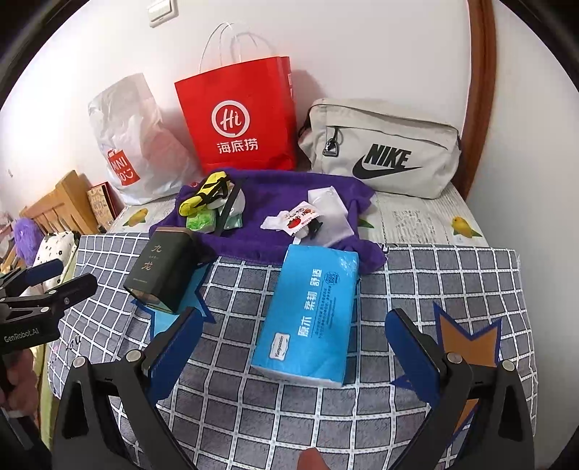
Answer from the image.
The point at 330,89 has a depth from the camera of 434 millimeters.
From the viewpoint of this photo, the beige fabric pouch near 383,148 is 374 millimeters away.
In the comparison between the point at 375,179 and the point at 190,301, the closer to the camera is the point at 190,301.
The image puts the point at 275,401 at a depth of 200 millimeters.
Subtracting the depth of the point at 144,337 from that of the point at 386,95 gives 165 millimeters.
